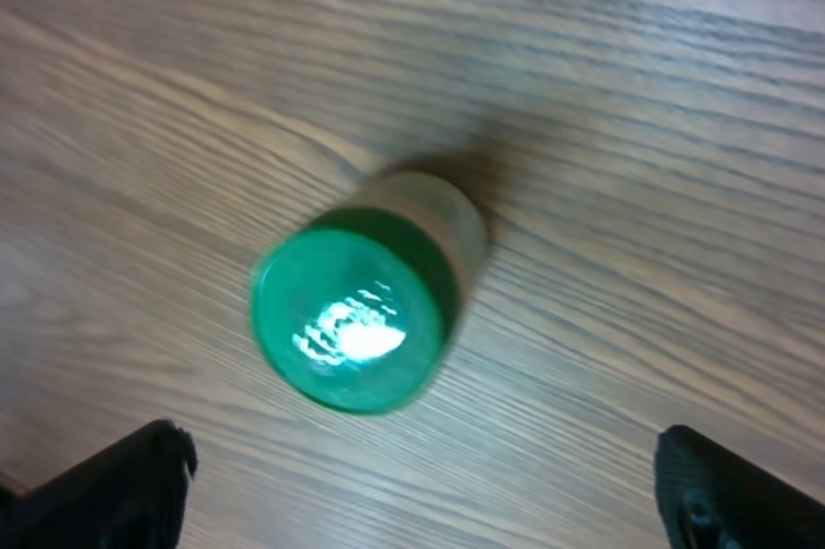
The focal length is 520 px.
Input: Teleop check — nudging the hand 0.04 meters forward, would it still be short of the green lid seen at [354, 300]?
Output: Yes
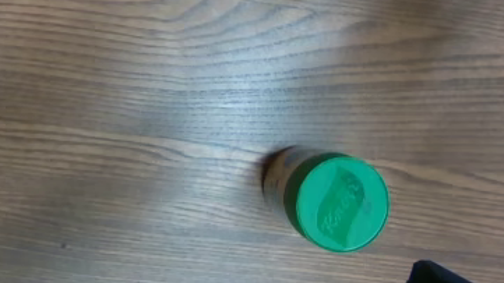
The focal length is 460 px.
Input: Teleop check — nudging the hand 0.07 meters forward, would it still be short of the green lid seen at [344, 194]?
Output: Yes
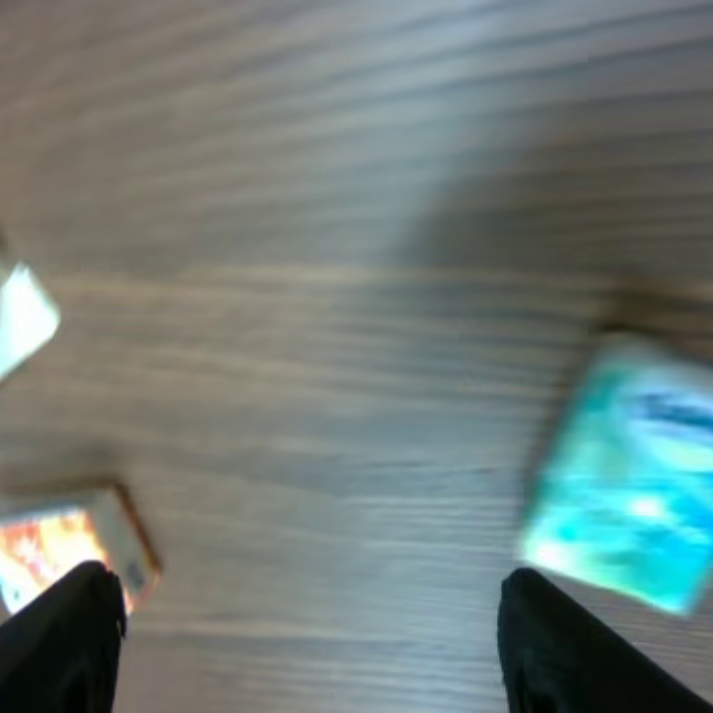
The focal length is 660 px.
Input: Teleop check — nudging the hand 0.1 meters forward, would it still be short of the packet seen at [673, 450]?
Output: No
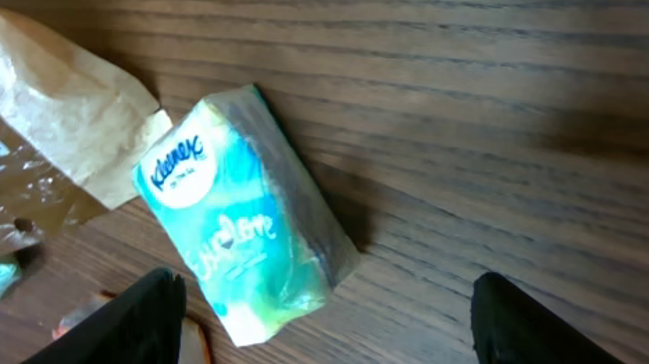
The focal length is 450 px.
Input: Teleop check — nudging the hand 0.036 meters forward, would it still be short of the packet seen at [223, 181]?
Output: Yes
